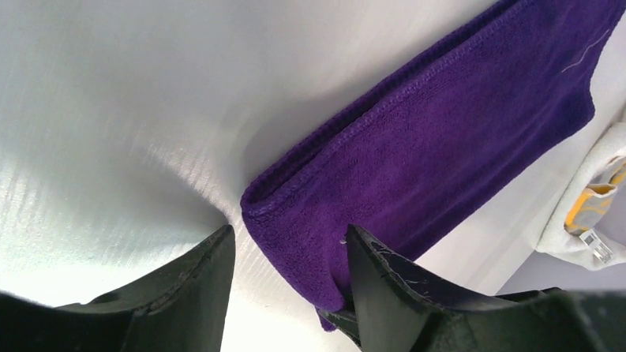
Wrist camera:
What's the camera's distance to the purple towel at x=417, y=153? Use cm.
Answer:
roughly 18.5 cm
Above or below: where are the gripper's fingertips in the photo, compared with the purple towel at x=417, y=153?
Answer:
below
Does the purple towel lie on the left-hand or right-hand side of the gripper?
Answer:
right
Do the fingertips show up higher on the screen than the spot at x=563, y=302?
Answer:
yes
